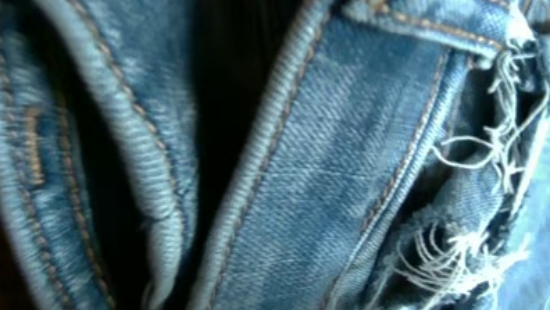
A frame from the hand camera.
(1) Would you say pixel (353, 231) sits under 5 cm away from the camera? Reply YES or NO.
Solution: NO
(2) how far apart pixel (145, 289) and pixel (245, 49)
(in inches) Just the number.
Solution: 1.7
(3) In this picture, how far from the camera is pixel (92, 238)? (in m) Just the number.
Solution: 0.069
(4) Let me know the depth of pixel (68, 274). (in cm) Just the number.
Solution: 6.6
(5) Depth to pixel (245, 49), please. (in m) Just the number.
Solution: 0.079
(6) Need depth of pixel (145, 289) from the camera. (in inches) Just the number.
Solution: 2.8
